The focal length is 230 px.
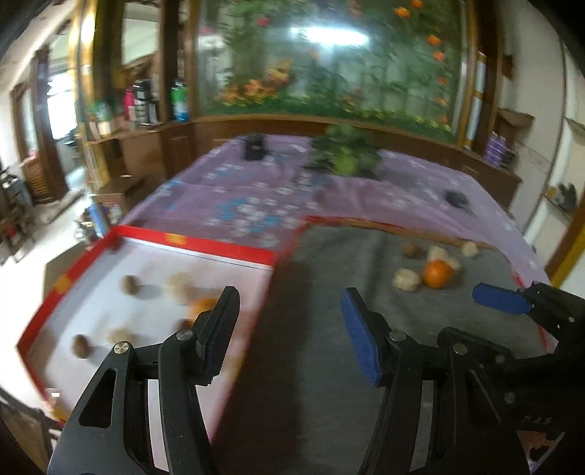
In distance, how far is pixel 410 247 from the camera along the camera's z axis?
0.875 feet

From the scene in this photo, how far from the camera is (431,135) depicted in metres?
1.160

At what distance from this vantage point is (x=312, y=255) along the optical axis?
27.2 centimetres

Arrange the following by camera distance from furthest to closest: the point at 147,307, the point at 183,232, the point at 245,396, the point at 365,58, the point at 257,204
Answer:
1. the point at 365,58
2. the point at 257,204
3. the point at 183,232
4. the point at 147,307
5. the point at 245,396

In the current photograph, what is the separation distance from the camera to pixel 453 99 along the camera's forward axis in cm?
99.1

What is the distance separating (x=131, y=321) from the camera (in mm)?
179

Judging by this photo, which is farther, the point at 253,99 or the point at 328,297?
the point at 253,99

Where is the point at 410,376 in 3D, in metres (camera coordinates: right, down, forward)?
(0.038, 0.043, 0.054)

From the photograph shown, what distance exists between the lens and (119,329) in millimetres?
153

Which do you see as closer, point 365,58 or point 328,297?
point 328,297

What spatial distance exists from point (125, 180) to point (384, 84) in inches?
69.87

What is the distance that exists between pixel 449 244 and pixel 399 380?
1.091 feet

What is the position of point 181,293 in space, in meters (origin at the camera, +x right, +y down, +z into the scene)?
(-0.105, 0.053, 0.196)

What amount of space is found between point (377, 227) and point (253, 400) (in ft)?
0.889

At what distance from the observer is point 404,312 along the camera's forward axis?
0.210m

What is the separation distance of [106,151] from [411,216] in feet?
7.391

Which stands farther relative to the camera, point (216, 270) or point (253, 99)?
point (253, 99)

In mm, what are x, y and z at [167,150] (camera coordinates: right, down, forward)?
(-822, -593, 1269)

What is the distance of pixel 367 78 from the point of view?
3.504 feet

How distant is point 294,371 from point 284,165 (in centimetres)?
45.3

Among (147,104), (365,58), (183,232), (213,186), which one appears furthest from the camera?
(147,104)

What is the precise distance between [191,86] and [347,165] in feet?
4.240

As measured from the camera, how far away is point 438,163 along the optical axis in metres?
1.219
